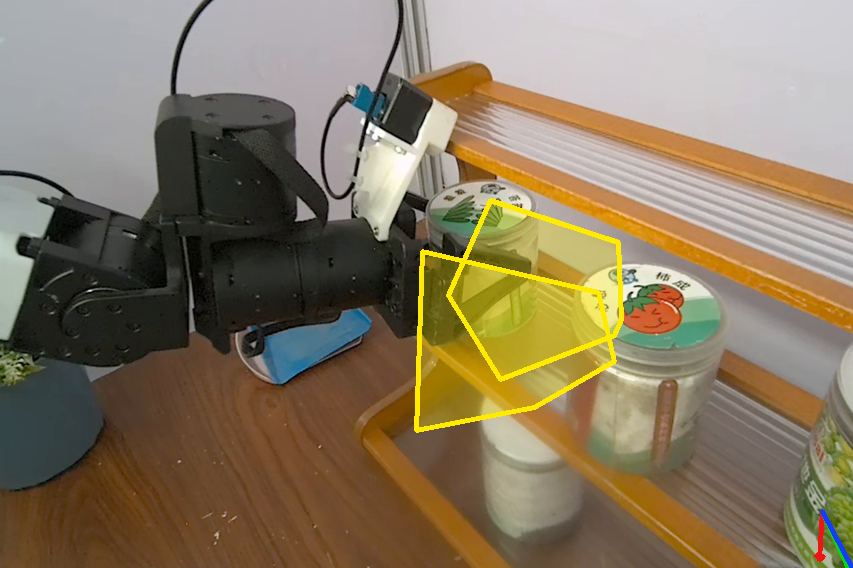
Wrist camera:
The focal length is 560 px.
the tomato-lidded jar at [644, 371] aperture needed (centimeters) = 7.7
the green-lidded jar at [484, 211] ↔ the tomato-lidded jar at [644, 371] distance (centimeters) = 16.9
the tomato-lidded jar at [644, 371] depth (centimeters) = 29.9
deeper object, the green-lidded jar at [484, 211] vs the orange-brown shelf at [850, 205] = green-lidded jar
